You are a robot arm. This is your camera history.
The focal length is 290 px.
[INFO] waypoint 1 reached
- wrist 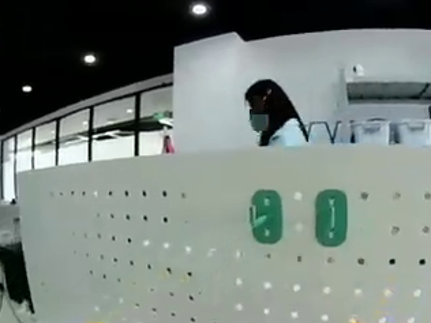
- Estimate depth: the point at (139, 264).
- 1.0 ft
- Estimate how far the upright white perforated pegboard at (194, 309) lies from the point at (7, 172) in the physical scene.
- 22.0 ft
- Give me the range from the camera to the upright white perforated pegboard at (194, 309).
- 0.8 ft
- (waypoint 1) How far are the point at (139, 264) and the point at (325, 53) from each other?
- 9.0 ft
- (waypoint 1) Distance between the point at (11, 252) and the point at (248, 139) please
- 7.9 ft
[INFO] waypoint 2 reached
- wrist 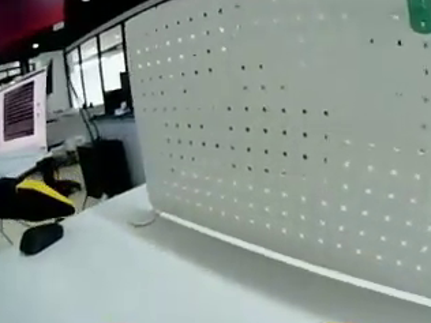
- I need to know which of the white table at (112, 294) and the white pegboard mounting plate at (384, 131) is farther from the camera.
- the white table
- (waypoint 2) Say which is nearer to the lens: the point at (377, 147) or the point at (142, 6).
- the point at (377, 147)
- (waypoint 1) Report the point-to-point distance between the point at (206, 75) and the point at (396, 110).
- 6.0 ft
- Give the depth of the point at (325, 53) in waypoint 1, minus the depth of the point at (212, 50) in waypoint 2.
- 7.0 ft
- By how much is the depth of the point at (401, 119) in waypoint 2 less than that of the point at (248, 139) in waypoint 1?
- 7.9 ft
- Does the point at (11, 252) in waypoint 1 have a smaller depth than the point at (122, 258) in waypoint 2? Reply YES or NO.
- NO
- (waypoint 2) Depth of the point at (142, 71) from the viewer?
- 1.5 ft
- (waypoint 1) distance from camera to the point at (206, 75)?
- 9.3 ft
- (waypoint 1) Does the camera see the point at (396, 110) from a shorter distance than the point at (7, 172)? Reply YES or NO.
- YES
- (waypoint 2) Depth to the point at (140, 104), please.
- 1.6 ft
